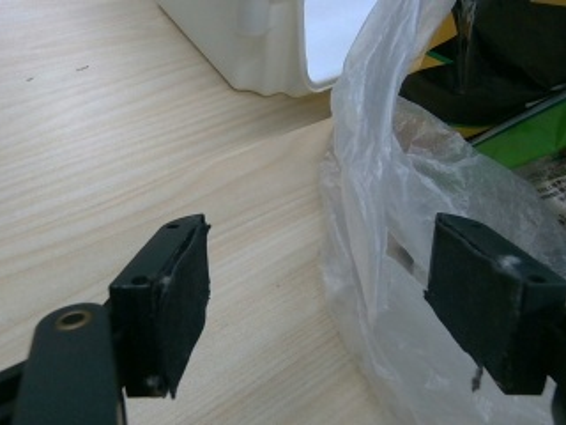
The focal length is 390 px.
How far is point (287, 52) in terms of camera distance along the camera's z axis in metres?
0.236

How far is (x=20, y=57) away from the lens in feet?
0.884

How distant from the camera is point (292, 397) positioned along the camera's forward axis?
0.158 meters

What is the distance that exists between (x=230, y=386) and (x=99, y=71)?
0.230 m

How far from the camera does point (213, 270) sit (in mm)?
189

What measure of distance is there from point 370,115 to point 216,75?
163mm

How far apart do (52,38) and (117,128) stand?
11.5cm

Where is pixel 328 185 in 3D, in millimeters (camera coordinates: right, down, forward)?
(26, -16, 224)

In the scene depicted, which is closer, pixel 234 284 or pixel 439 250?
pixel 439 250

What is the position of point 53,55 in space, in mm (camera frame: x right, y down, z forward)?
(-163, -112, 275)

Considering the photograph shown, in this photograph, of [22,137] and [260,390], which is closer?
[260,390]

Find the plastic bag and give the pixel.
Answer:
[375, 177]

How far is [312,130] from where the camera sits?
10.21 inches

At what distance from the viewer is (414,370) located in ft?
0.519

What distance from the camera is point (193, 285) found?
0.290 ft

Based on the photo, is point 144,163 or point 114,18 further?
point 114,18

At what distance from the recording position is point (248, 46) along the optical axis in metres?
0.236

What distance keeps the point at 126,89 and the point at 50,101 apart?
47mm
